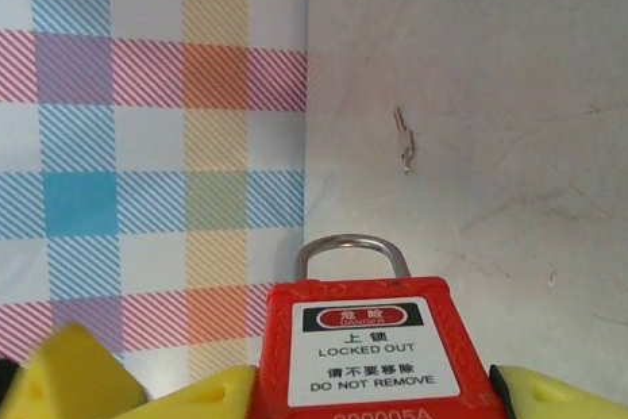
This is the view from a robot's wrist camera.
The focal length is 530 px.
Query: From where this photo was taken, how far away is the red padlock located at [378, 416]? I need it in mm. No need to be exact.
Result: 77 mm
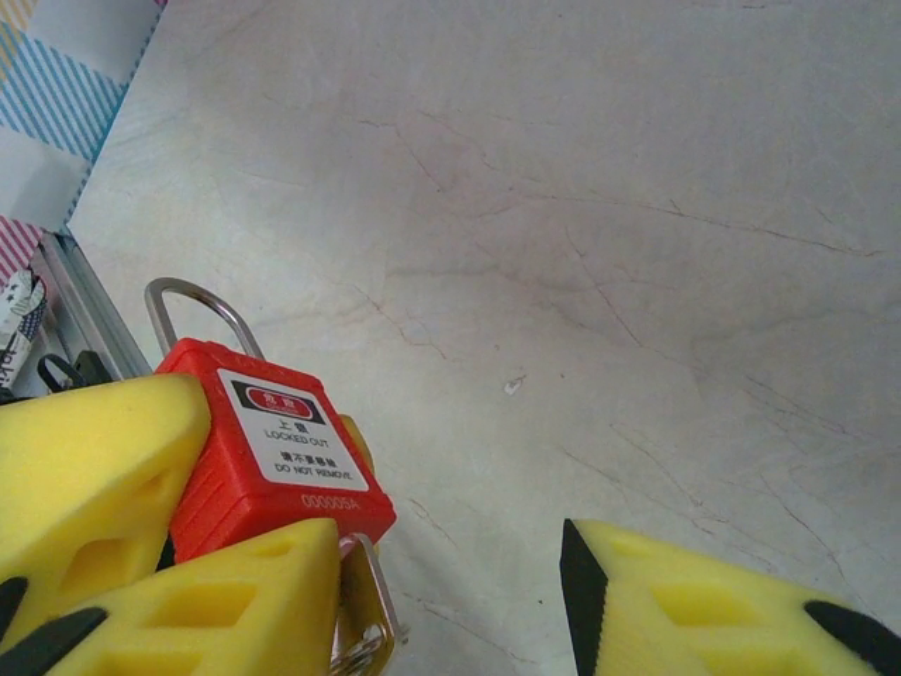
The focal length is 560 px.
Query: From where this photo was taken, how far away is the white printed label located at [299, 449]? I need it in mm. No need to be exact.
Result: 107 mm
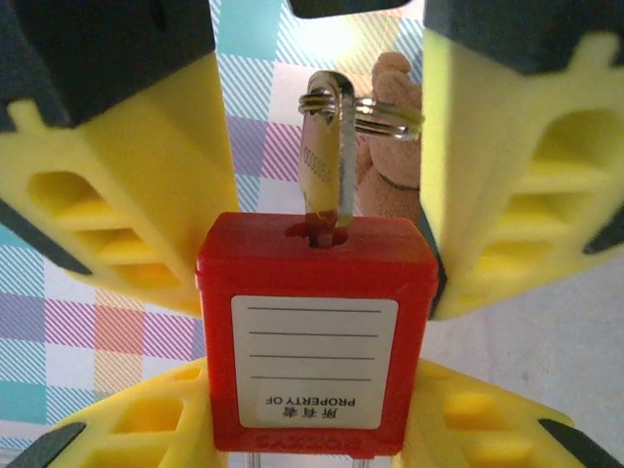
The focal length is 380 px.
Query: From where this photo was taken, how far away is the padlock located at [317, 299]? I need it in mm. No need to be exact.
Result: 59 mm
